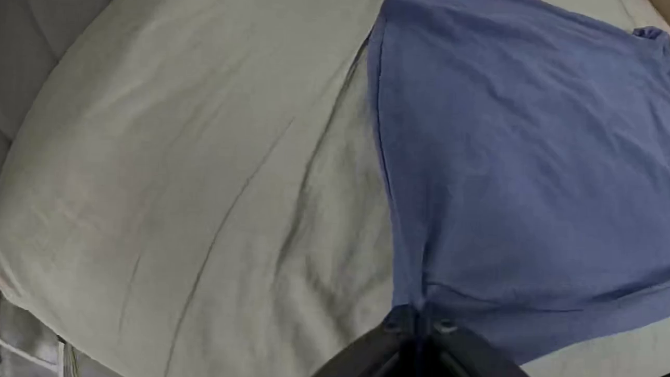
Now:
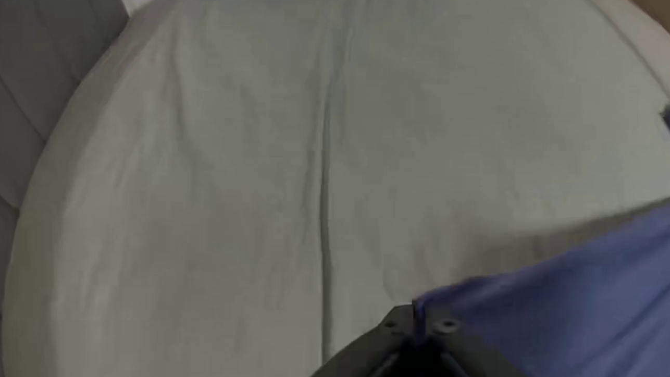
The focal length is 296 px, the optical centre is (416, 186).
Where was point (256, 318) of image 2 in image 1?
[323, 32]
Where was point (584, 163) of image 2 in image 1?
[558, 44]
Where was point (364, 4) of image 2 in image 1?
out of view
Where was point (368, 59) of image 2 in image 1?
out of view
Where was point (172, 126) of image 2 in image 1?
out of view
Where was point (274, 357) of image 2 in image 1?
[327, 49]
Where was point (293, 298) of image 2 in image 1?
[352, 28]
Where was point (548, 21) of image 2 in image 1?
out of view
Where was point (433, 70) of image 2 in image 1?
out of view
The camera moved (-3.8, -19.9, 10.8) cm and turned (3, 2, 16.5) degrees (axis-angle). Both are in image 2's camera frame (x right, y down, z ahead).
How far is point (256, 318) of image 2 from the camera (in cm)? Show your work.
Same point in image 1: (323, 32)
Lens distortion: too large to triangulate
Estimated depth ≈ 16.7 cm
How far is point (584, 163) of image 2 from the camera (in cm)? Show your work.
Same point in image 1: (558, 44)
Lens distortion: too large to triangulate
Estimated depth ≈ 25.3 cm
